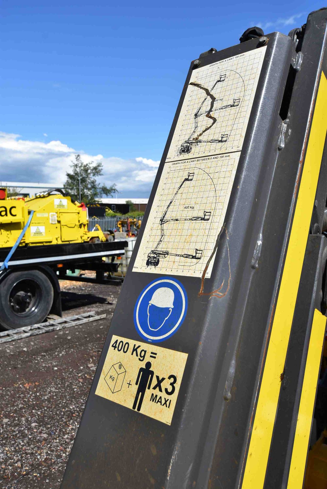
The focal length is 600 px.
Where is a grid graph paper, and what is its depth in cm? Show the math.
Position in the image: (199, 168)
Edge pixels: (166, 274), (237, 56)
Size in pixels = √((237 − 166)² + (274 − 56)²) = 229 px
True size ≈ 38.1 cm
Depth = focal length × true size ÷ size in pixels = 600 × 38.1 ÷ 229 = 99.8 cm
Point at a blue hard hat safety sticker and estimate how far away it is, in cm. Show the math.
Position in the image: (160, 309)
Edge pixels: (146, 340), (174, 279)
Size in pixels = √((174 − 146)² + (340 − 279)²) = 67 px
True size ≈ 10.6 cm
Depth = focal length × true size ÷ size in pixels = 600 × 10.6 ÷ 67 = 94.9 cm
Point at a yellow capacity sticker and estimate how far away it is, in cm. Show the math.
Position in the image: (142, 377)
Edge pixels: (106, 359), (177, 395)
Size in pixels = √((177 − 106)² + (395 − 359)²) = 80 px
True size ≈ 12.1 cm
Depth = focal length × true size ÷ size in pixels = 600 × 12.1 ÷ 80 = 90.8 cm
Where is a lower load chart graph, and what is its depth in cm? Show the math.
Position in the image: (187, 216)
Edge pixels: (159, 272), (218, 155)
Size in pixels = √((218 − 159)² + (272 − 155)²) = 131 px
True size ≈ 21.5 cm
Depth = focal length × true size ÷ size in pixels = 600 × 21.5 ÷ 131 = 98.5 cm
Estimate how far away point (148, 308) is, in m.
0.957
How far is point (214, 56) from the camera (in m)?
1.071
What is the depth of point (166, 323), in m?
0.930
